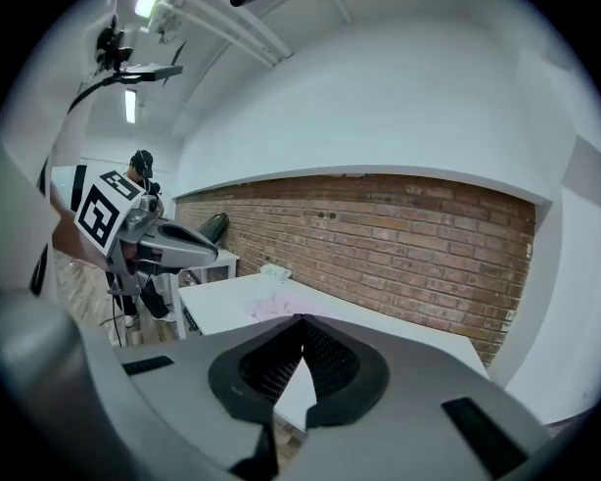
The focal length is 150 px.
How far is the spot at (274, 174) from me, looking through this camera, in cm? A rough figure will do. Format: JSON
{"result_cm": 91}
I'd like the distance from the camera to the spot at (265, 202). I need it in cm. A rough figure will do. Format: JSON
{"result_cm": 112}
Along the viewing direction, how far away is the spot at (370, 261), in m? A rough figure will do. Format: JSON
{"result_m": 0.67}
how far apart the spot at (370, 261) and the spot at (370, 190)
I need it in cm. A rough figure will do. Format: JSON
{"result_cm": 35}
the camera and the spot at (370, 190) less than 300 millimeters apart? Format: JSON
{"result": false}
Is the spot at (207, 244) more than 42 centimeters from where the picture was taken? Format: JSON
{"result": false}
